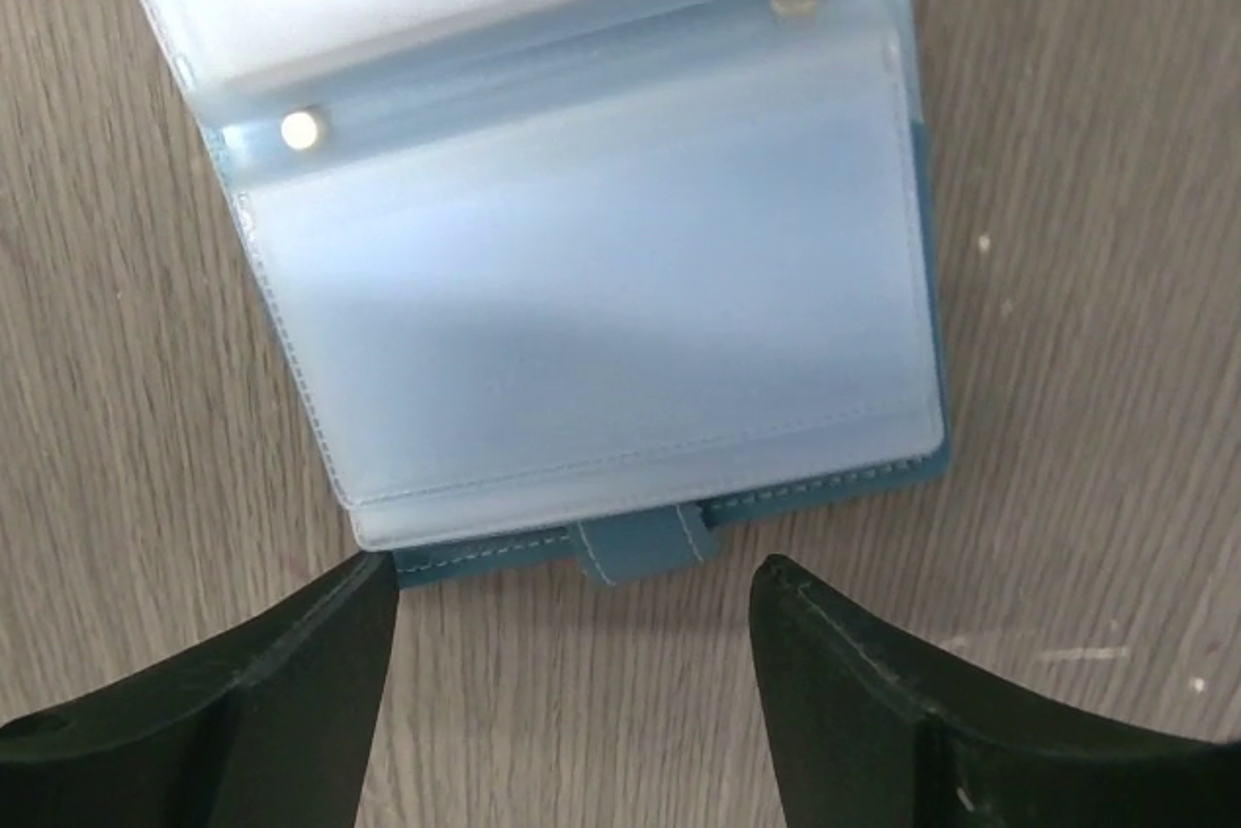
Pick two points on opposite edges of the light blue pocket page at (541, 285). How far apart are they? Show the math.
True span ≈ 9.6 cm
Edges: (261, 285), (930, 285)
Apparent span = 930 - 261 = 669 px
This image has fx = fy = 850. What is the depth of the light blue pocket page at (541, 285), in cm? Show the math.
Distance from the camera = focal length × true span / apparent span = 850 × 9.6 / 669 = 12.2 cm
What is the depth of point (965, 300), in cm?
13.6
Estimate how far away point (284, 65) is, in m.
0.113
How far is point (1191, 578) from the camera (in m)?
0.155
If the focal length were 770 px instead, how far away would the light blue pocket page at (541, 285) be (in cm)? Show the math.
Distance from the camera = focal length × true span / apparent span = 770 × 9.6 / 669 = 11.0 cm
